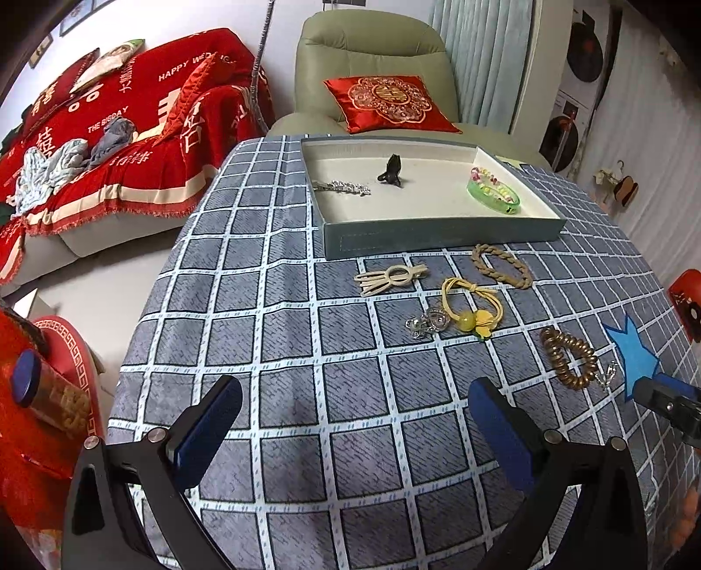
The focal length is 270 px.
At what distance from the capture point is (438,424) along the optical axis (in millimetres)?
136

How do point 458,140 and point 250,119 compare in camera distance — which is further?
point 458,140

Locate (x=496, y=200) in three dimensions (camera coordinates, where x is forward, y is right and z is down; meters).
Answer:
(0.277, 0.172, -0.120)

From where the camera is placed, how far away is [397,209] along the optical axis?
0.26 meters

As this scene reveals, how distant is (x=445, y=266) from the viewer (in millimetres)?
216

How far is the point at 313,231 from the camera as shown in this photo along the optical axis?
0.23 metres

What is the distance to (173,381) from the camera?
139 mm

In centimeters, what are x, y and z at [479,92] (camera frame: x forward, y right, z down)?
(91.4, 60.6, -100.3)

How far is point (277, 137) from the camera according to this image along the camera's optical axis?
39.5 centimetres

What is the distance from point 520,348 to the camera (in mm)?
169

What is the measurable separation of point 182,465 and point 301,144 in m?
0.35

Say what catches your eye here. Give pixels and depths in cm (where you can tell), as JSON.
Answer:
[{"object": "yellow tie", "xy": [471, 314]}, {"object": "braided tan tie", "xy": [502, 266]}, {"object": "green bangle", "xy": [494, 192]}, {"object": "brown coil tie", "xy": [568, 358]}, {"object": "green armchair", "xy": [373, 66]}, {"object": "shallow grey-blue tray", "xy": [438, 239], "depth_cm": 22.0}]

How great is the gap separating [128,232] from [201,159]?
1.559 ft

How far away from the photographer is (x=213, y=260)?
20.6 centimetres

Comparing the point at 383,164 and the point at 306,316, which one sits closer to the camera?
the point at 306,316

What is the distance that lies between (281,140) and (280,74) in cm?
123.3

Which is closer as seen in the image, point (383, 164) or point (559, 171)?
point (383, 164)

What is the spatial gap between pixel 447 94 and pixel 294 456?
4.773 feet
